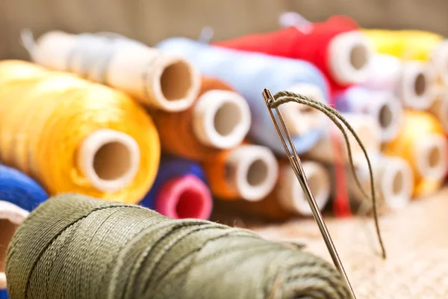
The plastic spool core near (109, 159) is at a depth of 0.235 m.
The cream thread spool near (122, 67) sits 0.243 m from the camera.
Checking the yellow thread spool near (405, 42) against the blue thread spool near (255, 81), the one with less depth is the blue thread spool.
The depth of the orange thread spool near (186, 120) is 0.238 m.
Measured from the camera, the surface at (137, 116) is 0.233 m away.
The range from the camera to the surface at (175, 147) is 0.245 m.
The red thread spool near (317, 48) is at a depth of 0.273 m.
The camera is separated from the surface at (217, 187) by 0.257 m.
